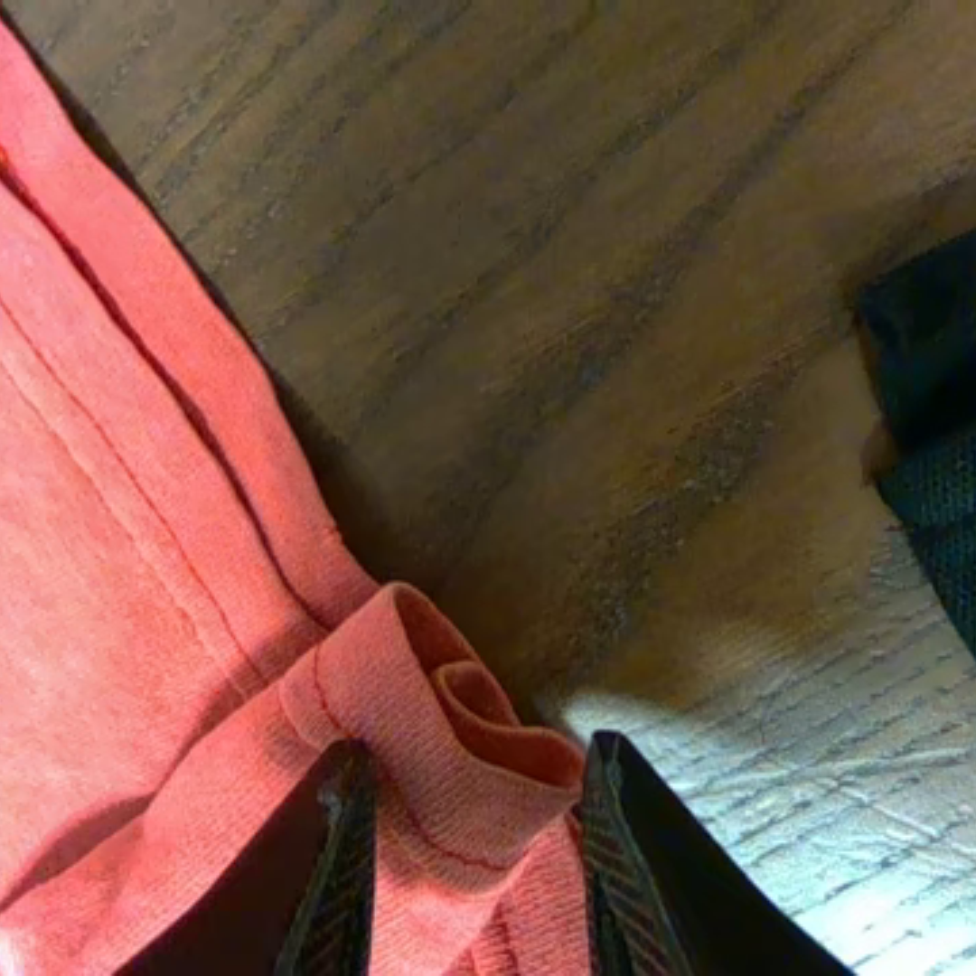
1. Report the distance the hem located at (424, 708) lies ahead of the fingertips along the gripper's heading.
0.9 cm
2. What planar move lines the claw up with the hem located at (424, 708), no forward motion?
0.5 cm to the left and 0.6 cm up
